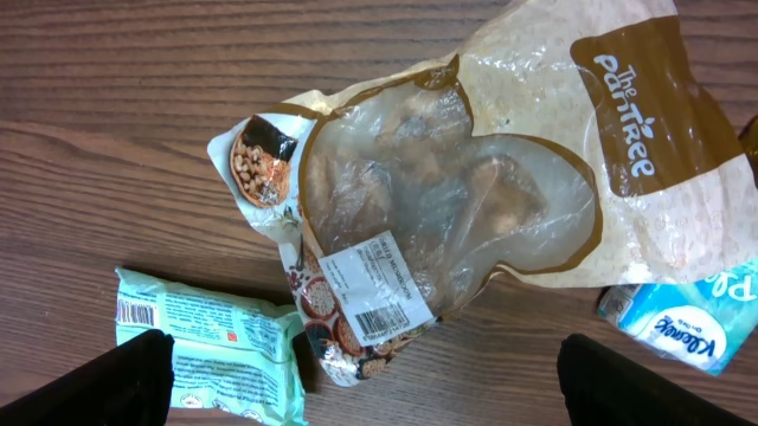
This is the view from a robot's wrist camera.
> Robot self-check: advance 0.17 meters in gripper direction; still short of the teal packet at (232, 331)? Return a boolean.
false
> how far sideways is the teal packet at (232, 331) from the tool tip
Answer in a sentence.
It comes to 0.077 meters left.
